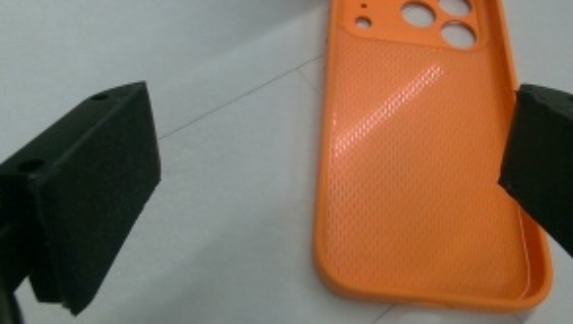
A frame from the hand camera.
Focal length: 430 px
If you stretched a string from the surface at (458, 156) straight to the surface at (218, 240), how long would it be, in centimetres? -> 9.3 cm
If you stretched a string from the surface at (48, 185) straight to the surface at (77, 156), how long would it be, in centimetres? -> 0.8 cm
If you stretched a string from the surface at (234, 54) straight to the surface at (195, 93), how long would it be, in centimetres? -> 2.5 cm
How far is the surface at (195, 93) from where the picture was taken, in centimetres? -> 16.8 cm
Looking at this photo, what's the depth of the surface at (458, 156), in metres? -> 0.159 m
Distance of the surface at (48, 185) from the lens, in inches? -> 2.6 in
